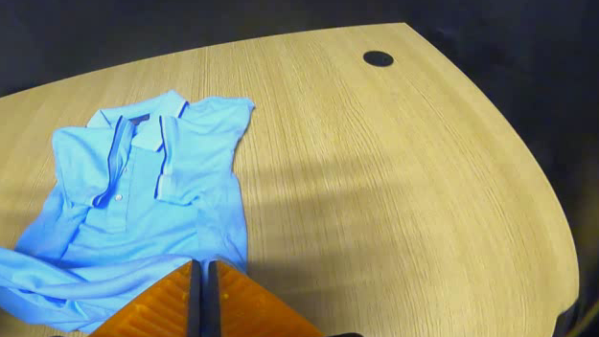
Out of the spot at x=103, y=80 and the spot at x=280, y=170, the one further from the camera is the spot at x=103, y=80.
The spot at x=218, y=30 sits 50.2 cm from the camera.
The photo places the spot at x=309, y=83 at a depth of 44.4 cm.
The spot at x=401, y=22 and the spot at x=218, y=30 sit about 38.8 cm from each other.
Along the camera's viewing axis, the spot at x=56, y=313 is 17.3 cm out.
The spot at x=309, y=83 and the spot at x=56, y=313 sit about 45.0 cm from each other.
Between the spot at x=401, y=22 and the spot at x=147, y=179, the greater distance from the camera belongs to the spot at x=401, y=22.
